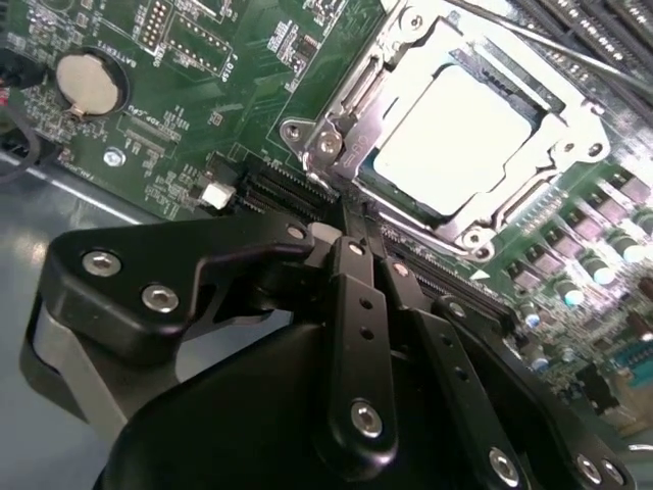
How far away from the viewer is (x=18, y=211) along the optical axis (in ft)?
0.45

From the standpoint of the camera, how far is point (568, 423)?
8.7cm

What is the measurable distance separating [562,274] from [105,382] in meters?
0.18

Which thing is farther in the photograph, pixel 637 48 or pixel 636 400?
pixel 636 400

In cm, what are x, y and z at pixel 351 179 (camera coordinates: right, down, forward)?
(1.0, -2.3, 14.8)

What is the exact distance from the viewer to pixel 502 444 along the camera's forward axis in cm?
6.9

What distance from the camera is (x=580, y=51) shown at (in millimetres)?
126

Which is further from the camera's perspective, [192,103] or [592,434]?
[192,103]

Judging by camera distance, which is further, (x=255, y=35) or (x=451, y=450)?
(x=255, y=35)

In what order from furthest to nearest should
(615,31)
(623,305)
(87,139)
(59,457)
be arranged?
(59,457) → (623,305) → (87,139) → (615,31)

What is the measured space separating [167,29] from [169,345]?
107 millimetres

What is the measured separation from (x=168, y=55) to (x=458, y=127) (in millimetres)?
99

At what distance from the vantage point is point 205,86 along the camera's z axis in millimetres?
138

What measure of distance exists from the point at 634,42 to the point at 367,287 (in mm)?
114

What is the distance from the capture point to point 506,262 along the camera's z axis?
0.17m

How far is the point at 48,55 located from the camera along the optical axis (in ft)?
0.44

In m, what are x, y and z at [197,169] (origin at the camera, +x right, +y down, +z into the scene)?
(-0.049, -0.028, 0.155)

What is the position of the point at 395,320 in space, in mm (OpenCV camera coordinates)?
(18, 20, 105)

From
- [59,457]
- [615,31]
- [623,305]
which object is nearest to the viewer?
[615,31]

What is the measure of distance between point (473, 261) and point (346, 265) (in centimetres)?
8.8

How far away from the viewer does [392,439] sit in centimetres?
6.2

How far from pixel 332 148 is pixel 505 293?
106mm

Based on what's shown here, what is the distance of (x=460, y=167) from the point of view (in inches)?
5.63
